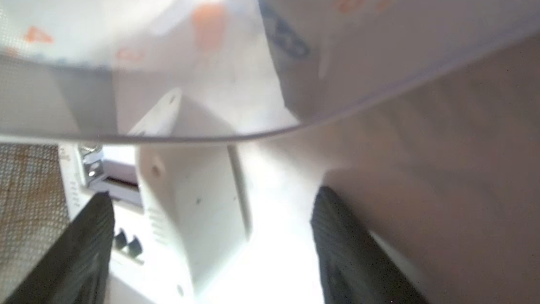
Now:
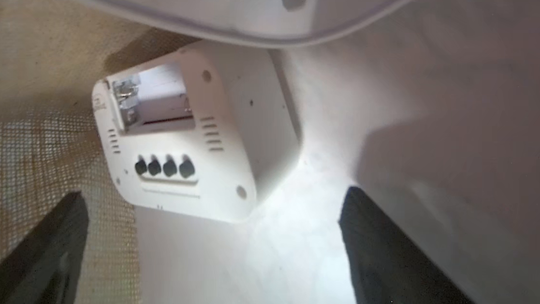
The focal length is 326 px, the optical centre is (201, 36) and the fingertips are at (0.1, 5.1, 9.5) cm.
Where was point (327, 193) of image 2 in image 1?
[277, 277]
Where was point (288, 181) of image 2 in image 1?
[234, 271]
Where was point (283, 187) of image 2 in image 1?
[228, 277]
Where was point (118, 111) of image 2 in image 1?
[81, 165]
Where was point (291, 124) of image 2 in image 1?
[241, 216]
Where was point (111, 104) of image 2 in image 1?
[74, 158]
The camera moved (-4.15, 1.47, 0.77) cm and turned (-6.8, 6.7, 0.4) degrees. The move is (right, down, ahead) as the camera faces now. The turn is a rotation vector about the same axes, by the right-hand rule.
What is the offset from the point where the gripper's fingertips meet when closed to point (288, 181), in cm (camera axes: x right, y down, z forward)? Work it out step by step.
Match in image 1: (234, 271)
Lens distortion: small
With the camera's turn undone = (234, 271) rotated by (6.8, -6.7, -0.4) degrees = (196, 216)
Parallax in x = 196 - 288 = -92 px
Pixels from centre = 196 - 201 = -5 px
Depth = (focal length * move right - pixels from centre * move ahead) / parallax = (326 * (-4.15) - (-5) * 0.77) / (-92) = (-1352.9 - (-3.85)) / (-92) = -1349.05 / (-92) = 14.7 cm
Right of the camera: about 3.9 cm
Down from the camera: about 6.1 cm
Offset = (right, down, depth) - fingertips = (3.9, 6.1, 14.7) - (0.1, 5.1, 9.5) = (3.8, 1.0, 5.2) cm
Between the fingers? no
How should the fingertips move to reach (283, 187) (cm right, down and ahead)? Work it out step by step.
Match in image 1: (228, 277)
Lens distortion: small
With the camera's turn undone = (228, 277) rotated by (6.8, -6.7, -0.4) degrees = (191, 221)
Parallax in x = 191 - 283 = -92 px
Pixels from centre = 191 - 201 = -10 px
Depth = (focal length * move right - pixels from centre * move ahead) / parallax = (326 * (-4.15) - (-10) * 0.77) / (-92) = (-1352.9 - (-7.7)) / (-92) = -1345.2 / (-92) = 14.6 cm
Right of the camera: about 3.7 cm
Down from the camera: about 6.3 cm
Offset = (right, down, depth) - fingertips = (3.7, 6.3, 14.6) - (0.1, 5.1, 9.5) = (3.6, 1.2, 5.1) cm
Between the fingers? no
